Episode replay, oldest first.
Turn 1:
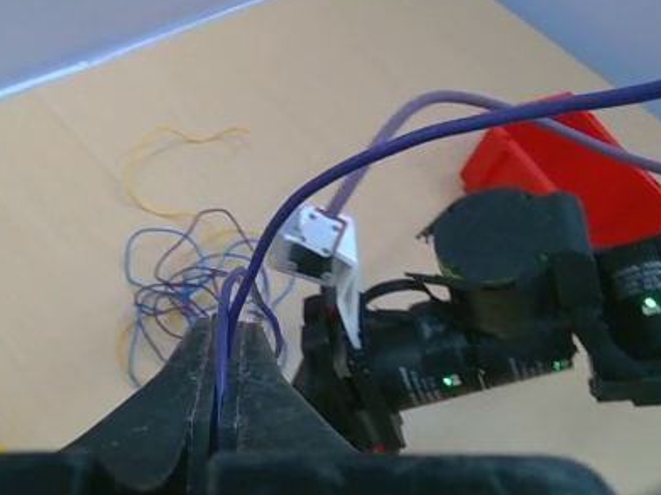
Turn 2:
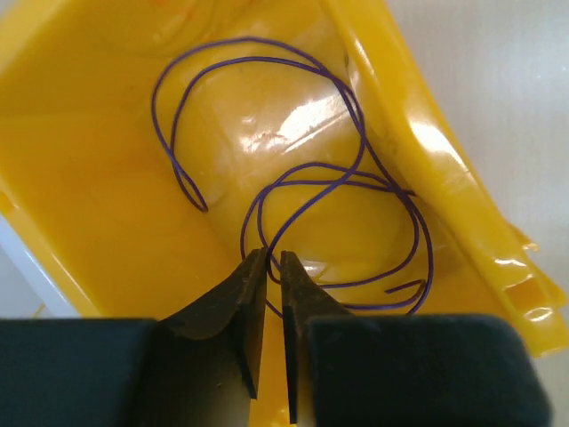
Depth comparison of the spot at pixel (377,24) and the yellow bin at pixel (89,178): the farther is the yellow bin at pixel (89,178).
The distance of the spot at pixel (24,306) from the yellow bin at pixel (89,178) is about 15.8 centimeters.
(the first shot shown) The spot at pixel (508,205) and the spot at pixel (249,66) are 42.8 centimeters apart.
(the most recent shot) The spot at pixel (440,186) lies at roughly 7.5 centimeters from the camera.
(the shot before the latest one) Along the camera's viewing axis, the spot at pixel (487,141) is 62.4 centimeters out.
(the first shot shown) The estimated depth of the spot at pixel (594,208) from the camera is 67.5 centimeters.
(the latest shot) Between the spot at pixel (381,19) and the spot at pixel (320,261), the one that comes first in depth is the spot at pixel (381,19).
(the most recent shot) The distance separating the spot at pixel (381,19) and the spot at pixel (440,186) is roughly 3.6 centimeters.
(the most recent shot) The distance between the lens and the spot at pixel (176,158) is 16.8 centimeters.
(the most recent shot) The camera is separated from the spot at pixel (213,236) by 17.6 centimeters.
